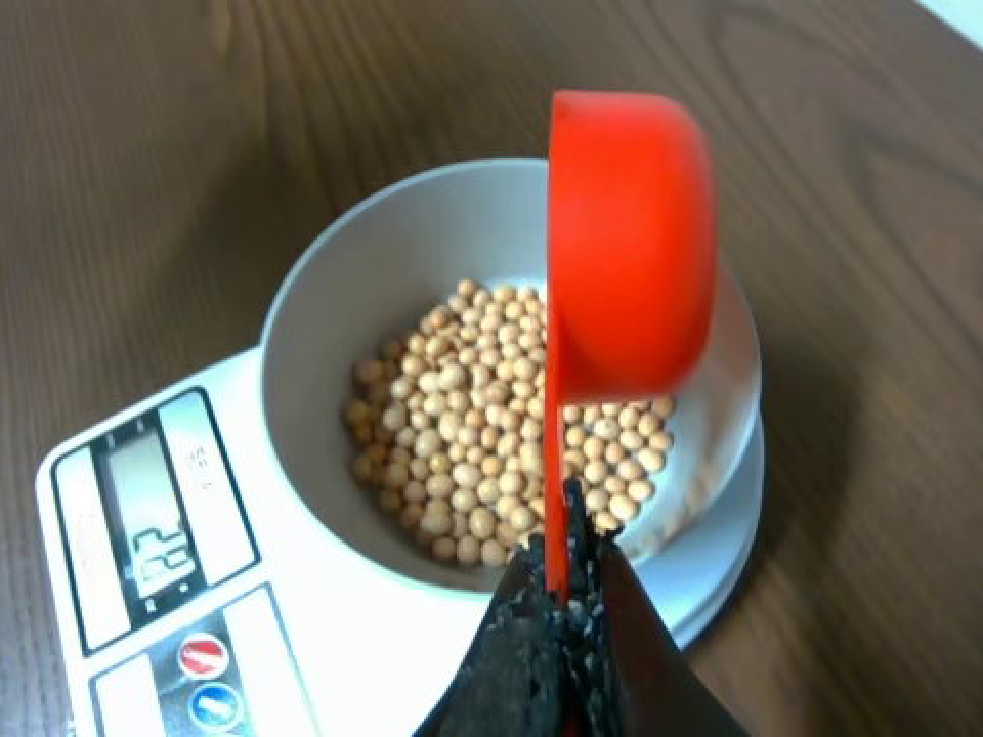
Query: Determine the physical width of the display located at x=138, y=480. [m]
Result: Somewhere near 0.018 m.
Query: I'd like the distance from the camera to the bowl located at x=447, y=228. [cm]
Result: 19.7 cm or so.
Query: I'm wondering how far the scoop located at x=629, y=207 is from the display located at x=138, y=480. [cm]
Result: My estimate is 19.1 cm.
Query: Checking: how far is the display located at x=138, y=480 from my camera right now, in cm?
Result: Roughly 21.3 cm.
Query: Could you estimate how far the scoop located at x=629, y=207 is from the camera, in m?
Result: Approximately 0.105 m.
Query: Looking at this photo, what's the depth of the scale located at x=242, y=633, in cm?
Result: Approximately 18.9 cm.
